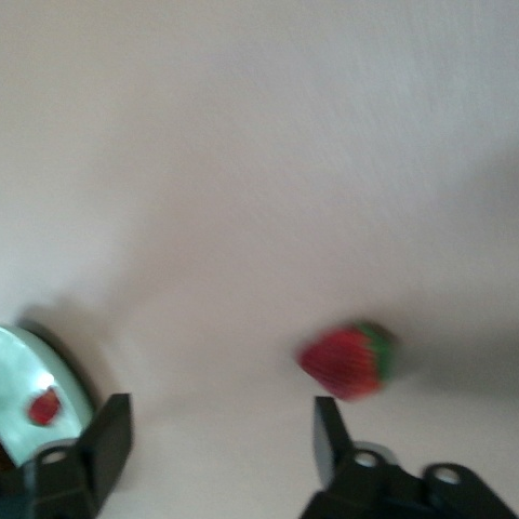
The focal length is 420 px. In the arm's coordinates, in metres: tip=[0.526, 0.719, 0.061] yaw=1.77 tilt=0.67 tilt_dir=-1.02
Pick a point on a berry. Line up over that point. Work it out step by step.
Berry: pixel (346, 360)
Spot straight below the gripper: (306, 344)
Error right in the picture ≈ 0.027 m
Error up in the picture ≈ 0.006 m (measured in the arm's xy plane; from this camera angle, the point appears below the landing spot)
Picture right, in the arm's axes = (cos(yaw), sin(yaw)) = (cos(1.77), sin(1.77)) = (-0.198, 0.980)
Picture up, in the arm's axes = (-sin(yaw), cos(yaw)) = (-0.980, -0.198)
Move = error right × picture right + error up × picture up = 0.027 × (-0.198, 0.980) + 0.006 × (-0.980, -0.198) = (-0.011, 0.025) m
Goal = tip + move = (0.526, 0.719) + (-0.011, 0.025) = (0.515, 0.744) m
Length of the move = √((-0.011)² + 0.025²) = 0.027 m
Lined up before moving (within 0.02 m)? 0.027 ≥ 0.02, so no
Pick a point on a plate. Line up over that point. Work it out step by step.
Plate: pixel (7, 374)
Spot straight below the gripper: (306, 344)
Error right in the picture ≈ -0.359 m
Error up in the picture ≈ -0.153 m
Picture right, in the arm's axes = (cos(yaw), sin(yaw)) = (cos(1.77), sin(1.77)) = (-0.198, 0.980)
Picture up, in the arm's axes = (-sin(yaw), cos(yaw)) = (-0.980, -0.198)
Move = error right × picture right + error up × picture up = -0.359 × (-0.198, 0.980) + (-0.153) × (-0.980, -0.198) = (0.221, -0.322) m
Goal = tip + move = (0.526, 0.719) + (0.221, -0.322) = (0.747, 0.397) m
Length of the move = √(0.221² + (-0.322)²) = 0.391 m
Lined up before moving (within 0.02 m)? 0.391 ≥ 0.02, so no
